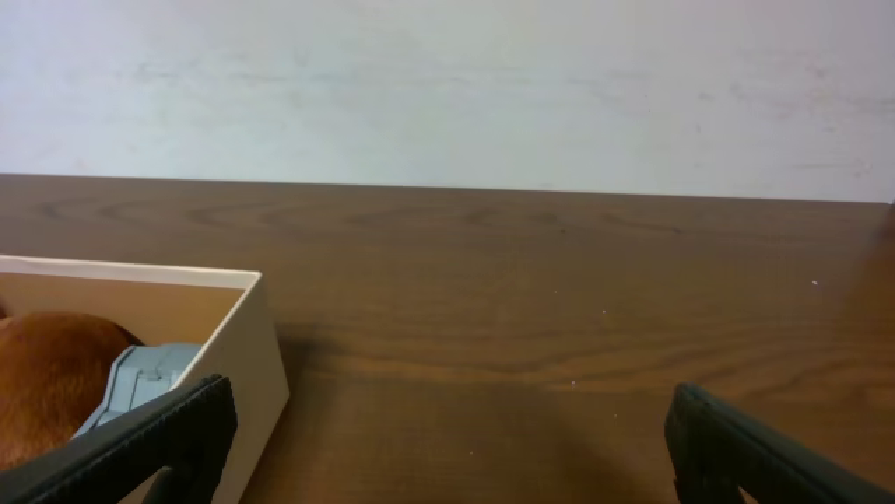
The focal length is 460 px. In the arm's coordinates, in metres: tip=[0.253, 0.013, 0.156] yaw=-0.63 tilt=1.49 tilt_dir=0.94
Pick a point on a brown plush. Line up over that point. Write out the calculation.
Brown plush: at (60, 347)
Going straight down, the gripper lands: below the image
Offset right in the image: about -0.203 m
Offset up in the image: about 0.113 m
Image right, in the arm's axes = (cos(yaw), sin(yaw)) = (cos(-0.63), sin(-0.63)) = (0.808, -0.589)
Image up, in the arm's axes = (-sin(yaw), cos(yaw)) = (0.589, 0.808)
Move = offset right * image right + offset up * image up = -0.203 * (0.808, -0.589) + 0.113 * (0.589, 0.808) = (-0.097, 0.211) m
New position = tip + move = (0.253, 0.013) + (-0.097, 0.211) = (0.156, 0.224) m
Distance to move = sqrt((-0.097)^2 + 0.211^2) = 0.232 m
Lined up before moving (within 0.02 m)? 0.232 >= 0.02, so no
